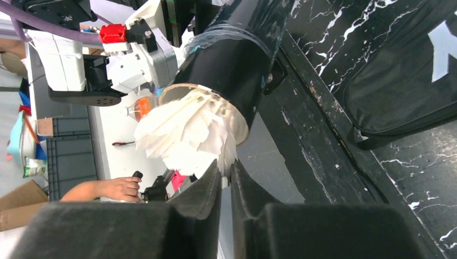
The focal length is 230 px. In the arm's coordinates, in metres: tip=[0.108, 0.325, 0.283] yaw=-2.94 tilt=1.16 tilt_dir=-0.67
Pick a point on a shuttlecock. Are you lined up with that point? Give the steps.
Shuttlecock: at (185, 134)
Spot straight below the gripper: (226, 163)
Offset right in the picture ≈ -0.008 m
Offset up in the picture ≈ 0.019 m
Picture right, in the arm's axes = (cos(yaw), sin(yaw)) = (cos(-2.94), sin(-2.94)) = (-0.980, -0.200)
Picture up, in the arm's axes = (-sin(yaw), cos(yaw)) = (0.200, -0.980)
Move = offset right × picture right + offset up × picture up = -0.008 × (-0.980, -0.200) + 0.019 × (0.200, -0.980) = (0.012, -0.017) m
Goal = tip + move = (0.108, 0.325) + (0.012, -0.017) = (0.120, 0.308) m
Distance to move = √(0.012² + (-0.017)²) = 0.021 m
Lined up (within 0.02 m)? 0.021 ≥ 0.02, so no
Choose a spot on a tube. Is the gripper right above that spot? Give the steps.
Tube: at (89, 39)
Spot straight below the gripper: (226, 163)
Offset right in the picture ≈ -0.104 m
Offset up in the picture ≈ 0.093 m
Picture right, in the arm's axes = (cos(yaw), sin(yaw)) = (cos(-2.94), sin(-2.94)) = (-0.980, -0.200)
Picture up, in the arm's axes = (-sin(yaw), cos(yaw)) = (0.200, -0.980)
Move = offset right × picture right + offset up × picture up = -0.104 × (-0.980, -0.200) + 0.093 × (0.200, -0.980) = (0.121, -0.070) m
Goal = tip + move = (0.108, 0.325) + (0.121, -0.070) = (0.229, 0.255) m
Distance to move = √(0.121² + (-0.070)²) = 0.140 m
Lined up (within 0.02 m)? 0.140 ≥ 0.02, so no
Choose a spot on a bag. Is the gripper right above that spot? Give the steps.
Bag: at (400, 91)
Spot straight below the gripper: (226, 163)
Offset right in the picture ≈ 0.005 m
Offset up in the picture ≈ 0.058 m
Picture right, in the arm's axes = (cos(yaw), sin(yaw)) = (cos(-2.94), sin(-2.94)) = (-0.980, -0.200)
Picture up, in the arm's axes = (-sin(yaw), cos(yaw)) = (0.200, -0.980)
Move = offset right × picture right + offset up × picture up = 0.005 × (-0.980, -0.200) + 0.058 × (0.200, -0.980) = (0.007, -0.058) m
Goal = tip + move = (0.108, 0.325) + (0.007, -0.058) = (0.115, 0.267) m
Distance to move = √(0.007² + (-0.058)²) = 0.058 m
Lined up (within 0.02 m)? 0.058 ≥ 0.02, so no
